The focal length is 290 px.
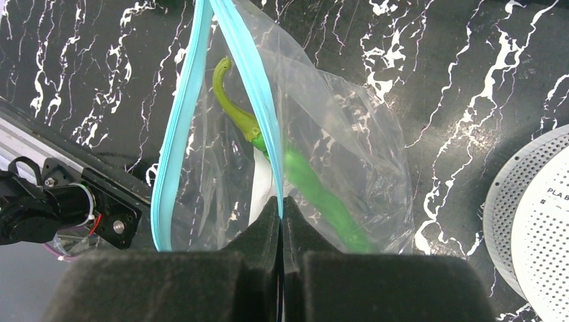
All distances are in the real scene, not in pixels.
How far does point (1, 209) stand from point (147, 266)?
1.346 feet

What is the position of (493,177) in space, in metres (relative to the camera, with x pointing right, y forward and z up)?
(0.210, 0.290, -0.014)

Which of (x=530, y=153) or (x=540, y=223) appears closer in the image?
(x=540, y=223)

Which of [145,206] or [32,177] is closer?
[145,206]

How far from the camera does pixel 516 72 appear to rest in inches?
10.92

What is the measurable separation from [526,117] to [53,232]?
559mm

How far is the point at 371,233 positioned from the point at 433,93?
165 millimetres

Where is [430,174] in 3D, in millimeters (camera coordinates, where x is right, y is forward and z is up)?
(154, 307, -11)

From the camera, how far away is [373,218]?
0.326 metres

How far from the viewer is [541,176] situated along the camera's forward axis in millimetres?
223

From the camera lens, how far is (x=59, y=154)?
46.6cm

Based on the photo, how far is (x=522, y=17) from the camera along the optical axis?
27.3cm

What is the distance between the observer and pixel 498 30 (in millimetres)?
279

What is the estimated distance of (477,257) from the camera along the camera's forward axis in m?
0.299

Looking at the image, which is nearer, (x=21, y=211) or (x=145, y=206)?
(x=21, y=211)

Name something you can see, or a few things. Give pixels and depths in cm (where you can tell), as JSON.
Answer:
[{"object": "zip-top bag", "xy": [336, 134], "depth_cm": 33.2}, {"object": "zipper", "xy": [176, 134]}]

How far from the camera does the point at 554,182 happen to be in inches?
8.68
